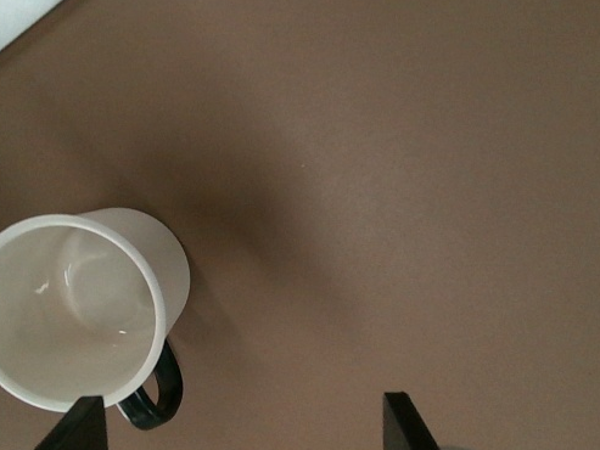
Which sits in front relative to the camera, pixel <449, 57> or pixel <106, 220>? Pixel <106, 220>.
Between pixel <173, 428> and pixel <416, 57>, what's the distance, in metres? About 0.285 m.
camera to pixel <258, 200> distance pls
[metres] About 0.294 m.
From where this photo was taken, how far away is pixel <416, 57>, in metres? About 0.287 m.
